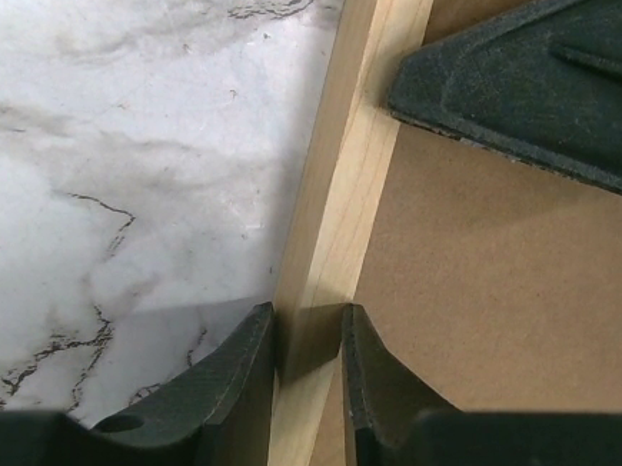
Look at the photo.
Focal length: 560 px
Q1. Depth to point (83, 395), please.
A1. Depth: 13.5 cm.

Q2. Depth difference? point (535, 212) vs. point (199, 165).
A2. Looks like 4.5 cm.

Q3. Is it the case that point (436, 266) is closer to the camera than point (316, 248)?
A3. No

